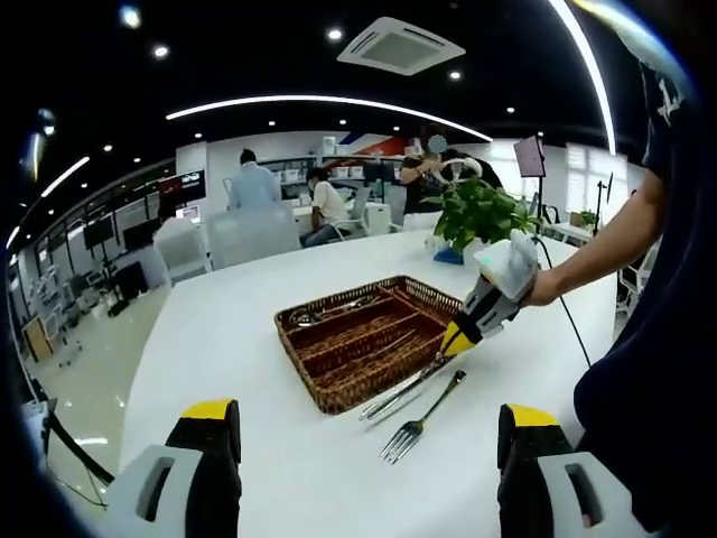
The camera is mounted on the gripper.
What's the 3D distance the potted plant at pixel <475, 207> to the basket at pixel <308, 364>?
About 63.7cm
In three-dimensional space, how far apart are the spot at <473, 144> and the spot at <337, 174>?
About 331.4cm
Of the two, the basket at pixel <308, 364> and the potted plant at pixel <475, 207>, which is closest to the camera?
The basket
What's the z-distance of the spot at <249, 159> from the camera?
About 194.7cm
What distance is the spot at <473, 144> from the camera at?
About 450.3cm
